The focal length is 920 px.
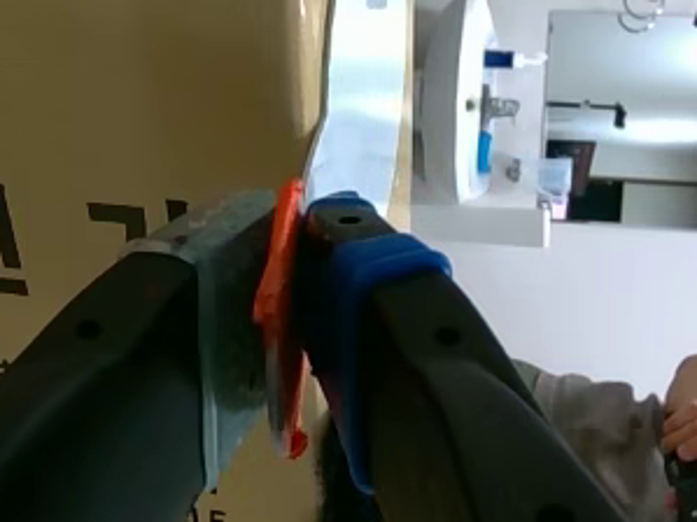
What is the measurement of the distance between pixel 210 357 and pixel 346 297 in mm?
16

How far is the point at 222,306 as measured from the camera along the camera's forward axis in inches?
3.74

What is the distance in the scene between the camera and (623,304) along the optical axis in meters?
2.351

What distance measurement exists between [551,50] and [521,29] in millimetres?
138

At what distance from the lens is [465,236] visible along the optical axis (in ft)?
7.314

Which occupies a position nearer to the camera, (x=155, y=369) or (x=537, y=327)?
(x=155, y=369)

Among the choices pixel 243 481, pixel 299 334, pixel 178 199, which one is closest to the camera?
pixel 299 334

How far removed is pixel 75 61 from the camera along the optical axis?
4.66 inches

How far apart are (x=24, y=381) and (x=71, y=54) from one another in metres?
0.058

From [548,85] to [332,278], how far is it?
2664mm

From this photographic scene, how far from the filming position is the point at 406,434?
8.1 centimetres

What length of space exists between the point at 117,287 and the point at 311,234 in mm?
24

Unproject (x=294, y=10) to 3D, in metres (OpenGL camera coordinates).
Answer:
(-0.007, 0.031, -0.111)

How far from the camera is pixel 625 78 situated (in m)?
2.555

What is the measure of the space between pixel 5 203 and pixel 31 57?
2.4 centimetres

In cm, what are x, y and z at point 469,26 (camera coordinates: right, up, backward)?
(28.5, 55.2, -211.0)

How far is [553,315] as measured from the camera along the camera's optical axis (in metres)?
2.390

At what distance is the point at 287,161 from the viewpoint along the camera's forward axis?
12.0 cm

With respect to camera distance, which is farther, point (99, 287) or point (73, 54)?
point (73, 54)

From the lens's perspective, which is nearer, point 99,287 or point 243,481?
point 99,287

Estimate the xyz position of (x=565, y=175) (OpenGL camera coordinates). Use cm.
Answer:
(57.2, 22.6, -238.3)

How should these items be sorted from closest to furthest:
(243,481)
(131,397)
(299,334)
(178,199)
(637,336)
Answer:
(131,397)
(299,334)
(178,199)
(243,481)
(637,336)

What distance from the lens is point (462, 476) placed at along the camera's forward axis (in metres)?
0.068
